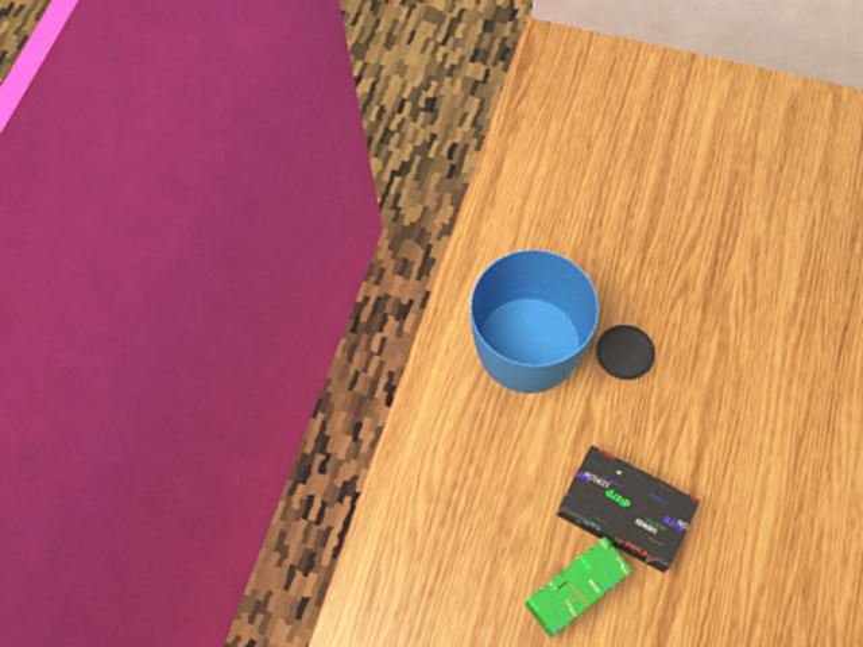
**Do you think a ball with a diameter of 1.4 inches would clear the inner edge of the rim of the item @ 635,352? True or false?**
True

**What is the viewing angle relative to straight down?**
Around 23 deg

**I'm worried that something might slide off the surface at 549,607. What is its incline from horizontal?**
Around 0 deg

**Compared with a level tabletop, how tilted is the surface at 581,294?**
Around 87 deg

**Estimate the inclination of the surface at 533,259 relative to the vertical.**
Around 1 deg

